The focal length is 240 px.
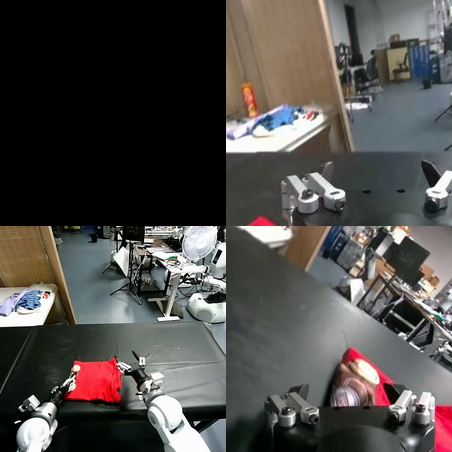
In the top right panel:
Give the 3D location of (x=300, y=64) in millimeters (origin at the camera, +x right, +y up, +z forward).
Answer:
(-243, 314, 1578)

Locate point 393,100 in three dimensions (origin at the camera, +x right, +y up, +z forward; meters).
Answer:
(1.182, 0.283, 5.078)

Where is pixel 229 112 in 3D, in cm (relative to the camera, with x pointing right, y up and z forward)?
(-80.5, 0.6, 187.6)

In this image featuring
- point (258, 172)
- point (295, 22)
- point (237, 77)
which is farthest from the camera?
point (237, 77)

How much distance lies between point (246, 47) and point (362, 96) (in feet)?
12.538

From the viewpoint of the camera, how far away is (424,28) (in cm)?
660.6

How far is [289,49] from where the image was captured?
1559 mm

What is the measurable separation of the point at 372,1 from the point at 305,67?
6.305 m

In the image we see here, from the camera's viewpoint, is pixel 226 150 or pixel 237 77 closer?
pixel 226 150

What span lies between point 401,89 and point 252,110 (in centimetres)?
502.2

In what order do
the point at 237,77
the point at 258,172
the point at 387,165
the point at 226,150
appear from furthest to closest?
the point at 237,77, the point at 226,150, the point at 258,172, the point at 387,165

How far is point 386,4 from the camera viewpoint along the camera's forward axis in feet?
22.861

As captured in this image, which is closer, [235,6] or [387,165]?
[387,165]

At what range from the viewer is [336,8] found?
21.683 feet

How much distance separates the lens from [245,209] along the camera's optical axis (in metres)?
0.508

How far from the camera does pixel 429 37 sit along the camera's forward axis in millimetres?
6602

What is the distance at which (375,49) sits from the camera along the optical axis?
7.312 meters

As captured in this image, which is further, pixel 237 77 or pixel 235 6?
pixel 237 77

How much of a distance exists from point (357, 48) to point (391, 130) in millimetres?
4817

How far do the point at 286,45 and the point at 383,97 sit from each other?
4.120 meters

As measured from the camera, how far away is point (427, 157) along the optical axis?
555 millimetres

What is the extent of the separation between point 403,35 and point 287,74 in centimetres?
614.1

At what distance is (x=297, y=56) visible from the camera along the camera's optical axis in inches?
61.66
